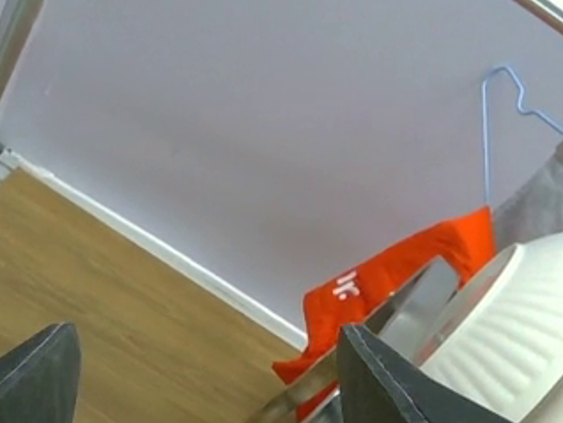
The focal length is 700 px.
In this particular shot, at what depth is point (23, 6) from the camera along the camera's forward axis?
17.80 inches

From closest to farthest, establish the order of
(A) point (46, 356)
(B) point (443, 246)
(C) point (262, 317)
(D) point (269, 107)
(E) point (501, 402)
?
(A) point (46, 356) → (E) point (501, 402) → (B) point (443, 246) → (D) point (269, 107) → (C) point (262, 317)

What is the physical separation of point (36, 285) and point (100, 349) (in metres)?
0.104

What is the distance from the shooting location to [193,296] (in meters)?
0.903

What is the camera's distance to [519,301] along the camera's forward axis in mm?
326

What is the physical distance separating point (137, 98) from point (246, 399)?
0.388 metres

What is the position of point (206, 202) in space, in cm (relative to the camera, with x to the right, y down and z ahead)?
(-9.9, -1.1, 89.9)

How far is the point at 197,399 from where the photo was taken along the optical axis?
2.593 ft

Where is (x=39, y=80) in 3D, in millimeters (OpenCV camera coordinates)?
(-299, -162, 849)

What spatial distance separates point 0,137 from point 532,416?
2.614ft

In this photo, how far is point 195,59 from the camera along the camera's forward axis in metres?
0.797

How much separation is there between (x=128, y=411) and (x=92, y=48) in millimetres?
420

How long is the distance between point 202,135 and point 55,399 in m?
0.732

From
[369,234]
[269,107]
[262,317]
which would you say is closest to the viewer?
[269,107]

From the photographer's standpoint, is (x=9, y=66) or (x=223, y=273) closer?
(x=9, y=66)

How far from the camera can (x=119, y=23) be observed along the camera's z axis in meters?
0.791

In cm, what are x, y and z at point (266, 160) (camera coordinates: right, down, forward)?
(-2.0, -6.1, 84.8)

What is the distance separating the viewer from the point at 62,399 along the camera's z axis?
5.22 inches

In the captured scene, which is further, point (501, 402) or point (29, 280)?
point (29, 280)

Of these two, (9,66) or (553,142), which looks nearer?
(9,66)

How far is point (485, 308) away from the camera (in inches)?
13.25

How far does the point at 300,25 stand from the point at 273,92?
83mm

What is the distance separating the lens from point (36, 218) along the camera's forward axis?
84.0 centimetres
